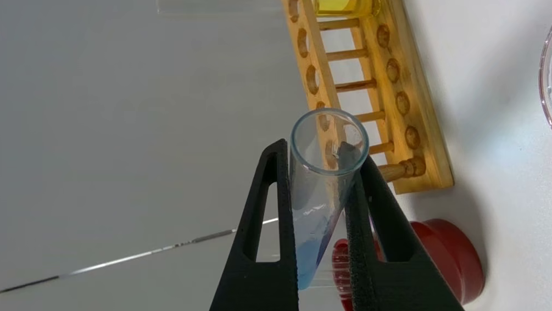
viewer distance to the point at (x=151, y=309) = 40.4 cm
point-to-point distance the point at (x=137, y=208)–the point at (x=498, y=172) = 36.6 cm
lens-to-point at (x=195, y=68) distance = 45.7 cm
